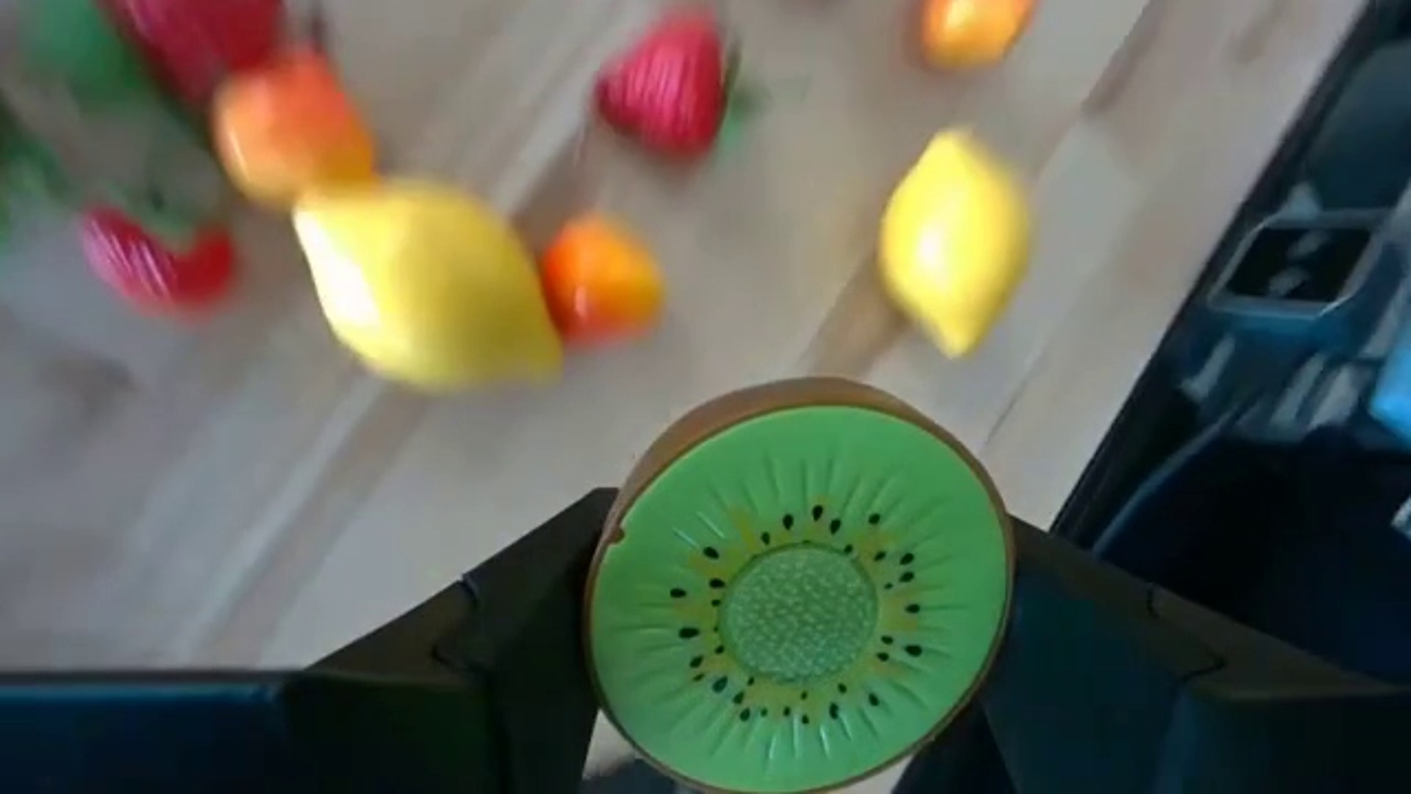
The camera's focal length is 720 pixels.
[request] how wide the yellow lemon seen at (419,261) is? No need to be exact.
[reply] Roughly 4 cm.
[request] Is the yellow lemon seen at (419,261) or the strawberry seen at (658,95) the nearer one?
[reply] The yellow lemon.
